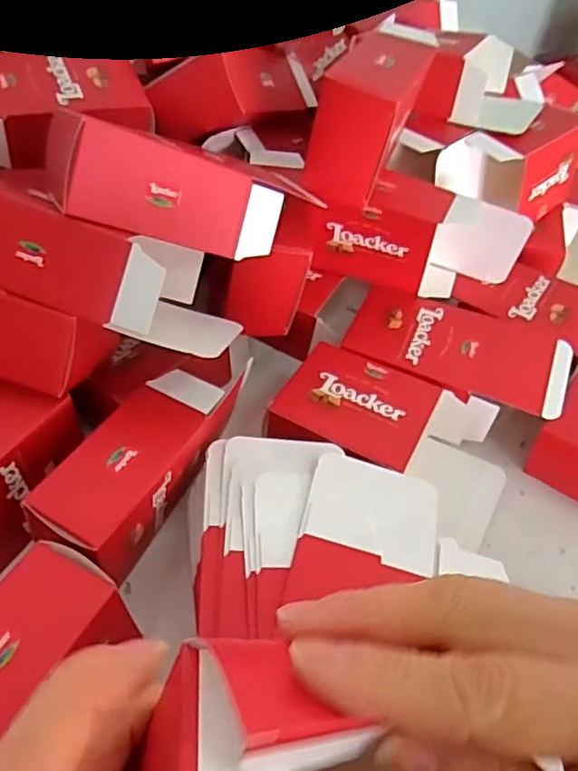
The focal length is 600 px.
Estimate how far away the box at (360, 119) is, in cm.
43.1
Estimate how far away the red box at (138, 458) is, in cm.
37.2
